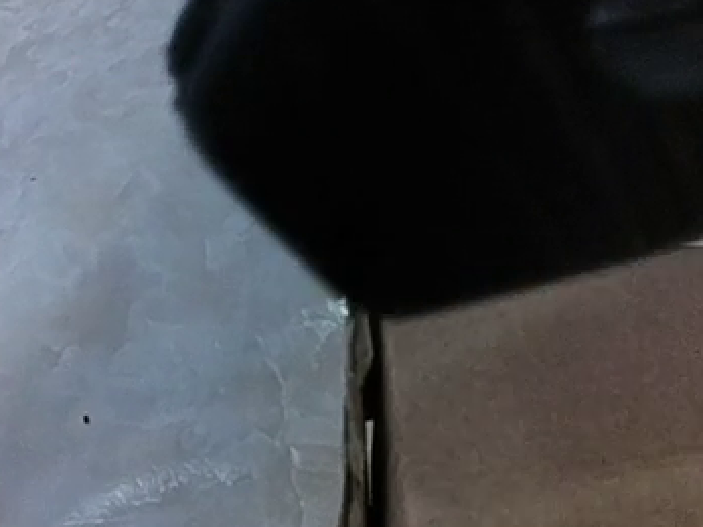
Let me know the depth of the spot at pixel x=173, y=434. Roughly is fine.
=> 17 cm
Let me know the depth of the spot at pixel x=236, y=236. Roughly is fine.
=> 21 cm
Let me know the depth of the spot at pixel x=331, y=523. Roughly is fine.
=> 16 cm
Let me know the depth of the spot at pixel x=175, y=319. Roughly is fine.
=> 19 cm
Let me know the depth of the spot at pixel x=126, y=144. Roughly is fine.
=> 24 cm
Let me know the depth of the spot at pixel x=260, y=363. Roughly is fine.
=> 18 cm
